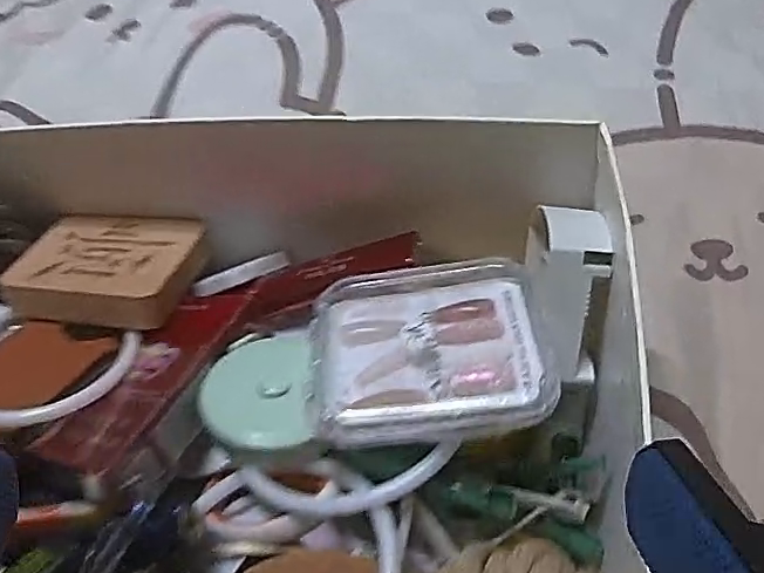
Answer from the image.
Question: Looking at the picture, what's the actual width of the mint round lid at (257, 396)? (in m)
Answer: 0.036m

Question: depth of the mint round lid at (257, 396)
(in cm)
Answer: 22.6cm

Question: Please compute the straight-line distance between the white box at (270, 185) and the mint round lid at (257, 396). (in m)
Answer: 0.090m

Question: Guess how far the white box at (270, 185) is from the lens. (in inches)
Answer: 11.1in

